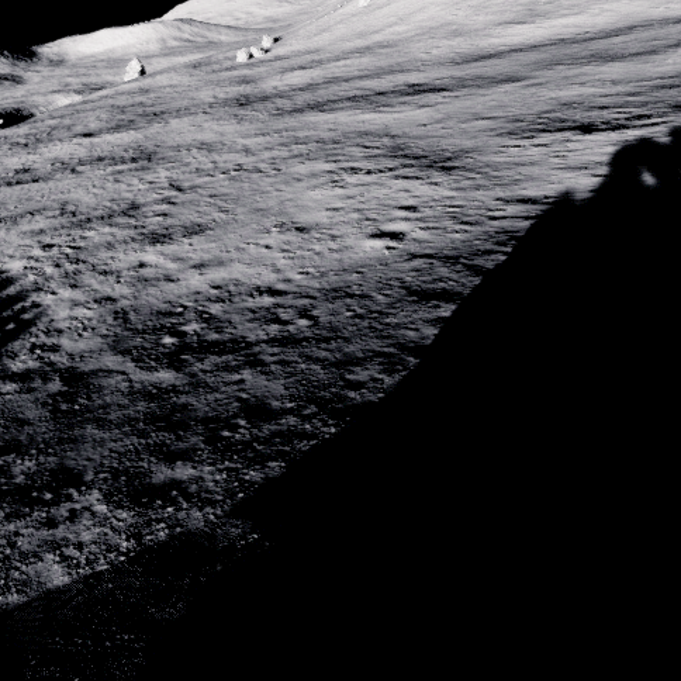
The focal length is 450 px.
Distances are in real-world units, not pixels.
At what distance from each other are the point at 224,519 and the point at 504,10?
9296 cm

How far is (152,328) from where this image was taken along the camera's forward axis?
16.0 meters

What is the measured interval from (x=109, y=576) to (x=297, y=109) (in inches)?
1959

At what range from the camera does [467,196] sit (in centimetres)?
2074

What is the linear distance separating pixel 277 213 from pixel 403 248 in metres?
8.92

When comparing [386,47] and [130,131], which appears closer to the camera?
[130,131]

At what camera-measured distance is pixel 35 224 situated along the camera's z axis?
30009mm

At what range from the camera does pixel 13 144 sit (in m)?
63.3

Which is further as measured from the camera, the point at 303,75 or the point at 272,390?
the point at 303,75

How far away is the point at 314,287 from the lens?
1605 cm

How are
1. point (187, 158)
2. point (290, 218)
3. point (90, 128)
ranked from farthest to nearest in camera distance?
1. point (90, 128)
2. point (187, 158)
3. point (290, 218)

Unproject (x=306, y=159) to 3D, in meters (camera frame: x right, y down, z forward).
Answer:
(-2.24, -11.99, 31.47)

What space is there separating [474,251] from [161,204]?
20.9 metres

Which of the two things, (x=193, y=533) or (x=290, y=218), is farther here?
(x=290, y=218)

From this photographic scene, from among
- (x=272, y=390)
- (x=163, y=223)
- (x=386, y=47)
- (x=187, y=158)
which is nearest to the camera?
(x=272, y=390)

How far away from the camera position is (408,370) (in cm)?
1014

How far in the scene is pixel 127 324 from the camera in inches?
652

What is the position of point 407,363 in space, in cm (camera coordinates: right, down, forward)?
(158, 58, 1043)

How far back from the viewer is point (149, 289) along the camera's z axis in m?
18.8

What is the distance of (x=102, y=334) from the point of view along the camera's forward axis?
16286 millimetres

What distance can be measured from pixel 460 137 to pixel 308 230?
14593 millimetres

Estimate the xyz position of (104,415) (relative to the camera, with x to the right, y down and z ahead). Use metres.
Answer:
(-6.05, 1.99, 11.74)

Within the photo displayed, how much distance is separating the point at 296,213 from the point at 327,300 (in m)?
9.87
